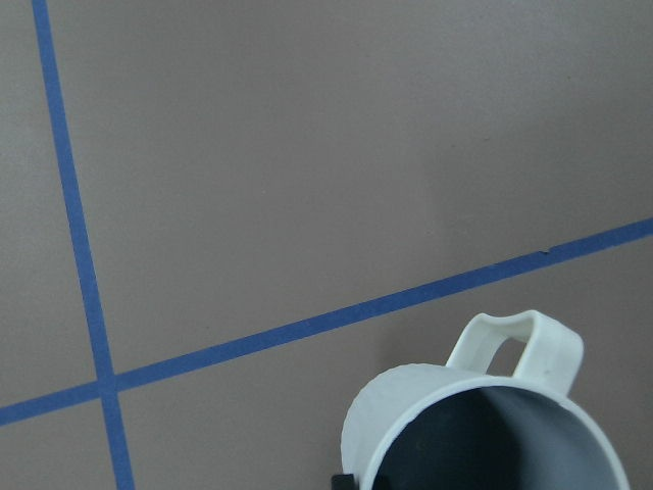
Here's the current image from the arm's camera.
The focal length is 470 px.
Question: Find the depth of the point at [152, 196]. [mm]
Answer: 298 millimetres

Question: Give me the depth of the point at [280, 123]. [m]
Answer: 0.304 metres

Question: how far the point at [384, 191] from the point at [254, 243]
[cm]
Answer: 8.6 centimetres

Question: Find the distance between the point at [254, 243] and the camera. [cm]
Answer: 29.0 centimetres

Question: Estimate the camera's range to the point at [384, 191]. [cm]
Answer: 29.4 centimetres

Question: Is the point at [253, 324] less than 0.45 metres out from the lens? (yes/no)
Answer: yes

